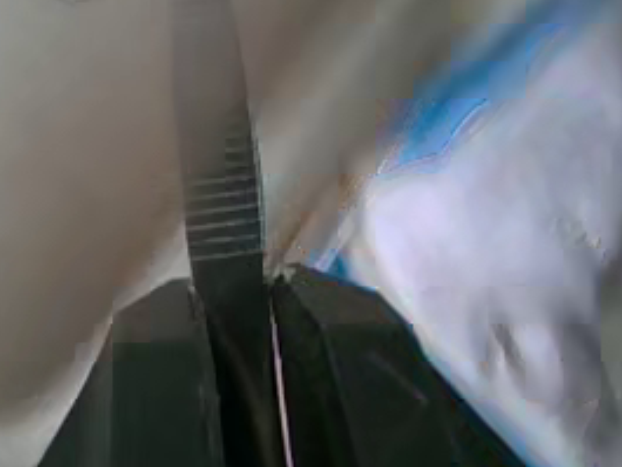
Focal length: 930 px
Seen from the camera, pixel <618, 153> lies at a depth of 25.2 centimetres.
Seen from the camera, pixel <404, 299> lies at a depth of 21.1 centimetres.
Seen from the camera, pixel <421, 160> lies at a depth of 23.7 centimetres.
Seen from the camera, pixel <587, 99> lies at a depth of 26.2 centimetres.
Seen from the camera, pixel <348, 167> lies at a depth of 23.2 centimetres.
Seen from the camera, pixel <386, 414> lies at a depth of 7.1 centimetres.
